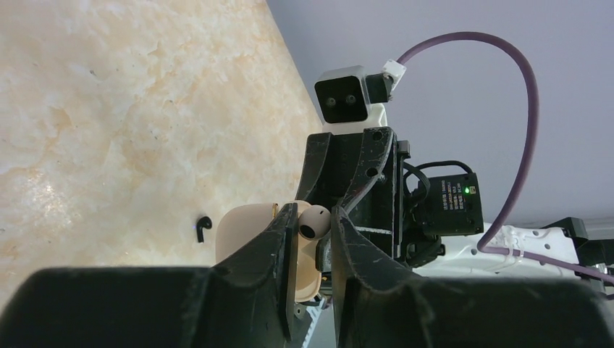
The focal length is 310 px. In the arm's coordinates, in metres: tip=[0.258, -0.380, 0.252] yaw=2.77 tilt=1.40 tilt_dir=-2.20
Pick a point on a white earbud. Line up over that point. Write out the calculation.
White earbud: at (314, 219)
Going straight down, the gripper lands at: (312, 214)
Offset right in the image ≈ -0.004 m
Offset up in the image ≈ -0.004 m
Image right, in the arm's axes = (cos(yaw), sin(yaw)) = (cos(2.77), sin(2.77)) = (-0.932, 0.363)
Image up, in the arm's axes = (-sin(yaw), cos(yaw)) = (-0.363, -0.932)
Move = offset right × image right + offset up × image up = -0.004 × (-0.932, 0.363) + (-0.004) × (-0.363, -0.932) = (0.005, 0.002) m
Goal = tip + move = (0.258, -0.380) + (0.005, 0.002) = (0.263, -0.378) m
Distance to move = √(0.005² + 0.002²) = 0.005 m
Lined up before moving (within 0.02 m)? 0.005 < 0.02, so yes
